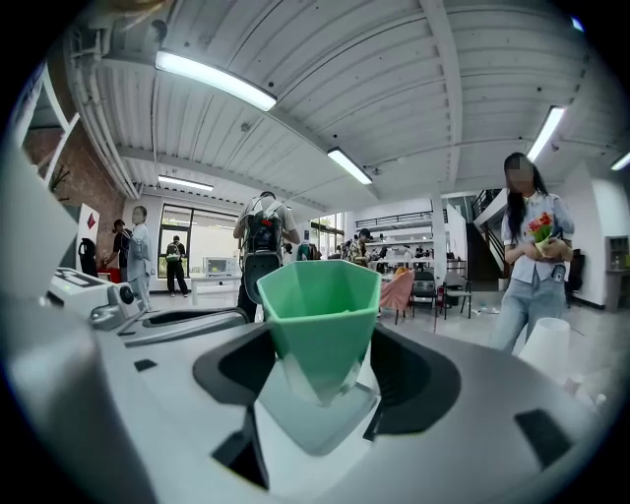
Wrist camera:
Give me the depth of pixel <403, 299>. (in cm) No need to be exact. about 205 cm
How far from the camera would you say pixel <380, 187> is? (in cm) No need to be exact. about 367 cm
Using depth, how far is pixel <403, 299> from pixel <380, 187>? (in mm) about 2972 mm
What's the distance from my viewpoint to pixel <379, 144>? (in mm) about 2122 mm
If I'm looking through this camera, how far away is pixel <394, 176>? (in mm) about 3084 mm
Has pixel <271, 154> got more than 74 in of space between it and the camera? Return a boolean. true
